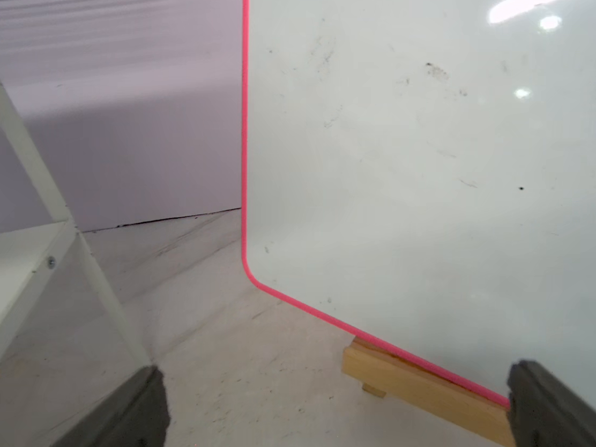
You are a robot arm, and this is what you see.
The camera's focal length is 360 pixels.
The displacement from the fingertips to the pink-rimmed whiteboard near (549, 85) in the end-effector frame is 11.1 cm right, 4.4 cm up and 12.8 cm forward.
For the fingertips to be even with the wooden stand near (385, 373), the arm must advance 10.8 cm.
Measured sideways from the fingers, the position of the wooden stand is 3.4 cm right.
